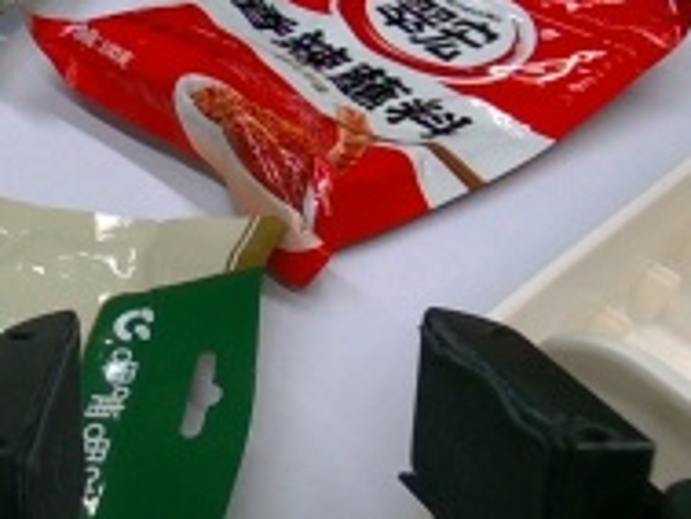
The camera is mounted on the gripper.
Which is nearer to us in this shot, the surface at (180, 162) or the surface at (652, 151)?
the surface at (180, 162)
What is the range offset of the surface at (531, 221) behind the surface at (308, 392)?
approximately 2.5 inches
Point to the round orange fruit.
not in frame
